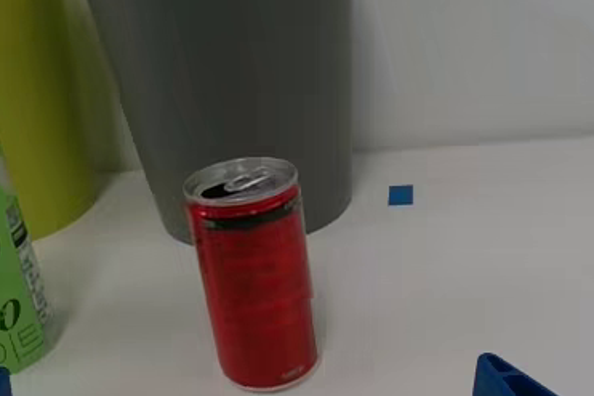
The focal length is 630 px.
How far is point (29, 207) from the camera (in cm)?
51.8
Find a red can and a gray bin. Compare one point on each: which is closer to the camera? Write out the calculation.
Red can: at (247, 233), depth: about 27.4 cm
Gray bin: at (237, 26), depth: about 38.5 cm
Compare the depths: 27.4 < 38.5
Closer to the camera: red can
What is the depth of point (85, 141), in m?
0.573
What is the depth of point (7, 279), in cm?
33.8
